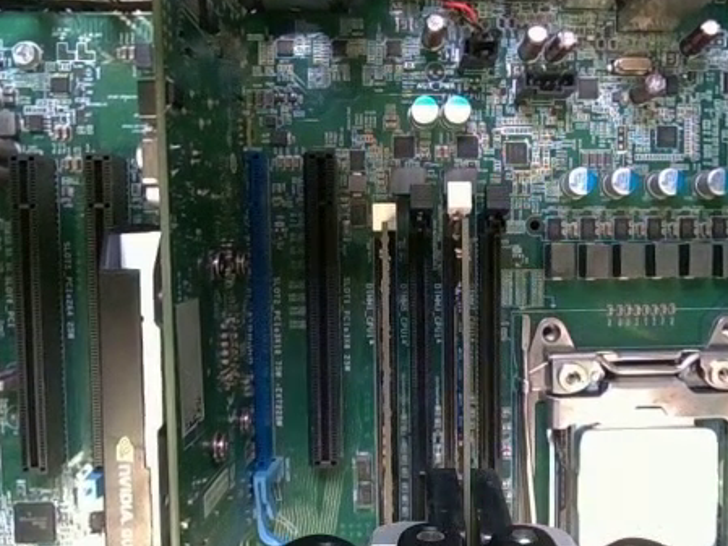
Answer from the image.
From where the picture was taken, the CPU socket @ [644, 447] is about 18 cm away.
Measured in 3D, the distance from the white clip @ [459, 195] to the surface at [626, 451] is 9 cm.
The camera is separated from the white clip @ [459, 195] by 17 cm.
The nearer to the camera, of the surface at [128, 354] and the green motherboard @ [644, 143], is the surface at [128, 354].
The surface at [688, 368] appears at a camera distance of 18 cm.
